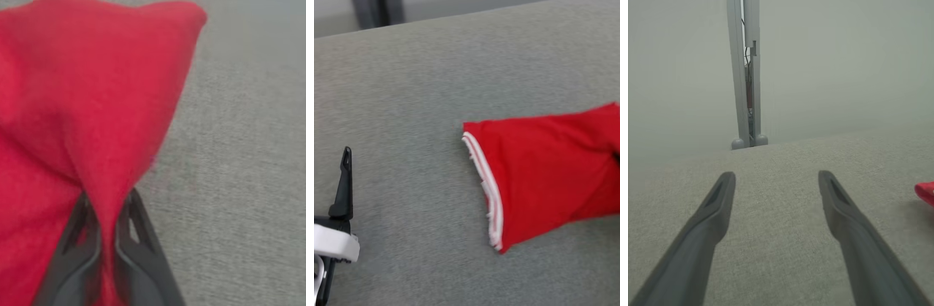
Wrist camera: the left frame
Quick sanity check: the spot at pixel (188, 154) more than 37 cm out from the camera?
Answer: No
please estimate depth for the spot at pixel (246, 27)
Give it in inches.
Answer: 11.0 in
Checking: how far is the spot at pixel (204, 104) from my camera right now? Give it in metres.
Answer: 0.211 m
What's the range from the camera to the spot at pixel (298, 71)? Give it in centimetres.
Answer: 25.6 cm
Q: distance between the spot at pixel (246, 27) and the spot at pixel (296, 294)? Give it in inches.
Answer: 7.6 in
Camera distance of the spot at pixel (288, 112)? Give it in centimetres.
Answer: 22.7 cm
